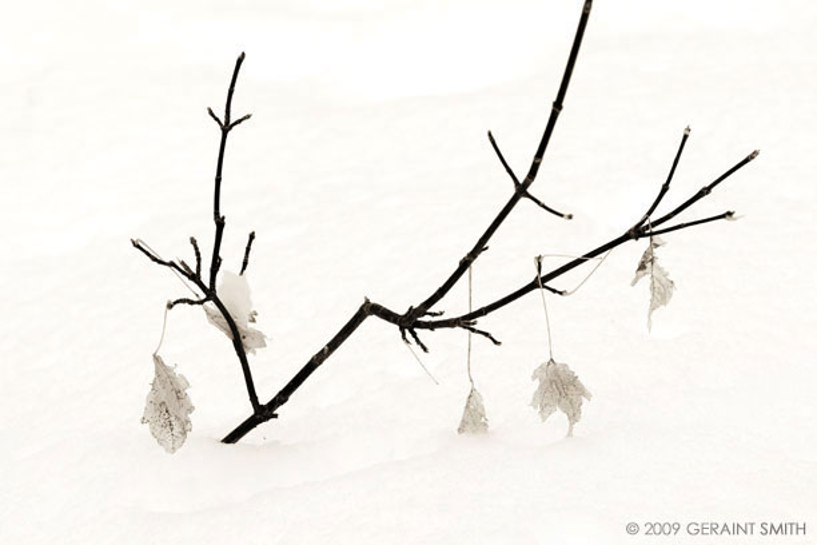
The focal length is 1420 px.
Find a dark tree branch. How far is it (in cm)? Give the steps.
Location: (218, 179)
Opposite edges: (212, 289), (242, 54)
Span in the image = √((242 - 212)² + (289 - 54)²) = 237 px
Physical span ≈ 16.3 cm
Distance from the camera = focal length · physical span / span in the image = 1420 · 16.3 / 237 = 97.7 cm
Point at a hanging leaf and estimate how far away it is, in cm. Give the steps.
Location: (168, 406)
Opposite edges: (158, 354), (171, 453)
Span in the image = √((171 - 158)² + (453 - 354)²) = 100 px
Physical span ≈ 7.2 cm
Distance from the camera = focal length · physical span / span in the image = 1420 · 7.2 / 100 = 102.2 cm
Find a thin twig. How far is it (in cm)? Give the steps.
Location: (705, 190)
Opposite edges: (653, 226), (758, 151)
Span in the image = √((758 - 653)² + (226 - 151)²) = 129 px
Physical span ≈ 8.7 cm
Distance from the camera = focal length · physical span / span in the image = 1420 · 8.7 / 129 = 95.8 cm
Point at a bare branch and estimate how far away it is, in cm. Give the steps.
Location: (665, 183)
Opposite edges: (634, 231), (690, 128)
Span in the image = √((690 - 634)² + (231 - 128)²) = 117 px
Physical span ≈ 7.9 cm
Distance from the camera = focal length · physical span / span in the image = 1420 · 7.9 / 117 = 95.9 cm
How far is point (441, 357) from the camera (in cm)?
119.0
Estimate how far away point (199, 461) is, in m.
1.078
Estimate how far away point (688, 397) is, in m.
1.085
